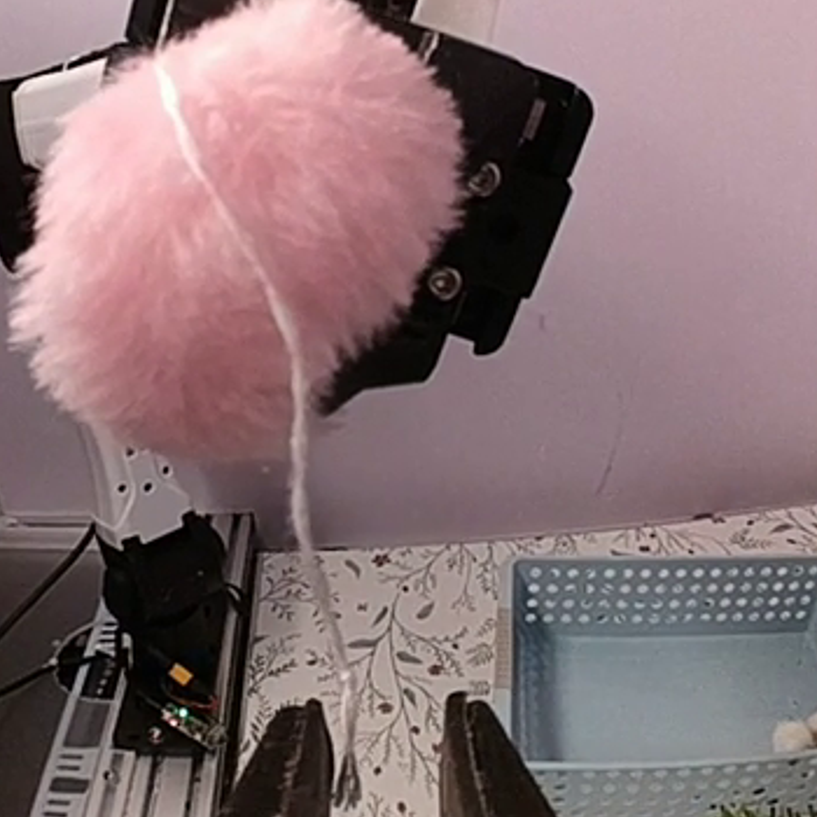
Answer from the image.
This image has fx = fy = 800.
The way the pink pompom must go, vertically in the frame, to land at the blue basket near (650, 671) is down.
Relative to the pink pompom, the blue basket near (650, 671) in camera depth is farther.
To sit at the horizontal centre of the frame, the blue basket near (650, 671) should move left.
